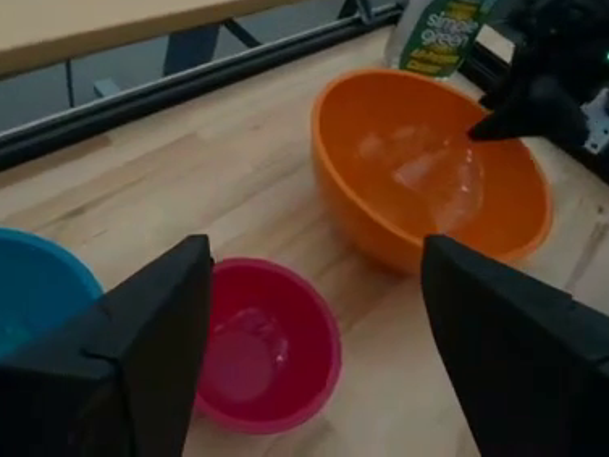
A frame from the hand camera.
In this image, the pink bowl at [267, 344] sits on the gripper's left.
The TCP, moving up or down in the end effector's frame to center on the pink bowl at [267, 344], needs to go 19.5 cm down.
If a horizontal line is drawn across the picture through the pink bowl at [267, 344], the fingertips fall above it.
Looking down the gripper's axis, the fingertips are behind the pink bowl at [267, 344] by 22.1 cm.
